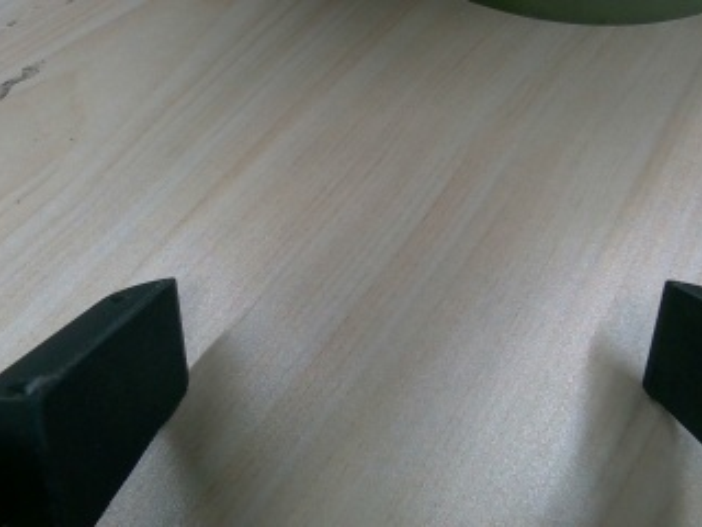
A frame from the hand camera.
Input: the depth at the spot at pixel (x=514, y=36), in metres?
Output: about 0.145 metres
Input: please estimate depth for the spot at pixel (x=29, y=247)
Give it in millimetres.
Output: about 117 millimetres
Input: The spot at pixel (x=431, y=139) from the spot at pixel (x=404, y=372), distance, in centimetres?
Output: about 6.3 centimetres
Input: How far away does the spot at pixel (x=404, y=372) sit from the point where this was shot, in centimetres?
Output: about 10.0 centimetres
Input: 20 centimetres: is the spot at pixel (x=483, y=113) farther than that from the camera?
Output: nope
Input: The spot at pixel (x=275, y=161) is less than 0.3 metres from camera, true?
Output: yep
